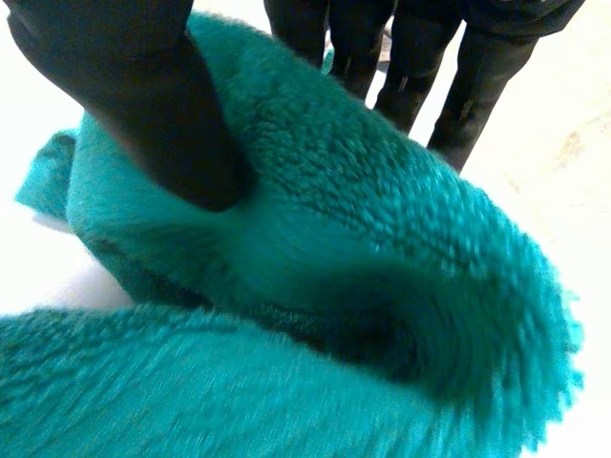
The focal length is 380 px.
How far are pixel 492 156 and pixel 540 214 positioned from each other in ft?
0.429

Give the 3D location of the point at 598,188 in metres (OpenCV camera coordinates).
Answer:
(0.458, -0.058, 0.576)

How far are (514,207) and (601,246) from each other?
14.4 centimetres

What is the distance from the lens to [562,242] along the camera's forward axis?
1.999 feet

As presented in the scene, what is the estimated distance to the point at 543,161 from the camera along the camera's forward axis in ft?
2.049

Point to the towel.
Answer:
(382, 286)

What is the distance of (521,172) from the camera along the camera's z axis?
2.130ft

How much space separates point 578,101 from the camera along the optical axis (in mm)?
590

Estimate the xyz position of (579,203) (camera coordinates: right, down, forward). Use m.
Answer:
(0.441, -0.035, 0.593)

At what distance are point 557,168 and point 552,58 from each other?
0.181 metres

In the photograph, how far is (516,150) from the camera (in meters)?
0.653

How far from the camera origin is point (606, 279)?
1.874ft

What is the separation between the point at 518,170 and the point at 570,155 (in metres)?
0.077

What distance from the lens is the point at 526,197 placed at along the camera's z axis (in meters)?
0.644

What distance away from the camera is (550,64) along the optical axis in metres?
0.614
